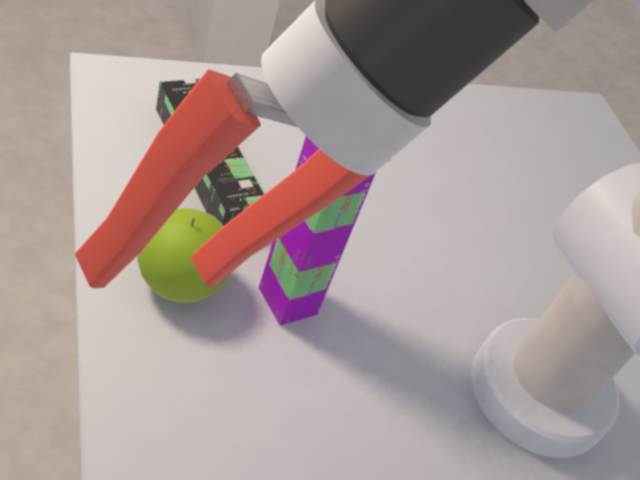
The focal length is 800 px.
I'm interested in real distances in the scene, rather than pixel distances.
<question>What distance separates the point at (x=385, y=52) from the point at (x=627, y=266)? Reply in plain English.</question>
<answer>~13.9 inches</answer>
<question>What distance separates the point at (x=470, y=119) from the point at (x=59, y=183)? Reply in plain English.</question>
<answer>~38.2 inches</answer>
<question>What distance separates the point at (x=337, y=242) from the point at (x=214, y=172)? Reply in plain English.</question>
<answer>~7.1 inches</answer>
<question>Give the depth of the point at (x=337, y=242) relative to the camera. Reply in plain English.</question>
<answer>About 26.2 inches from the camera.</answer>
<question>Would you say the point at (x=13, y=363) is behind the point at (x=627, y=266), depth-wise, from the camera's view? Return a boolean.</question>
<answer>true</answer>
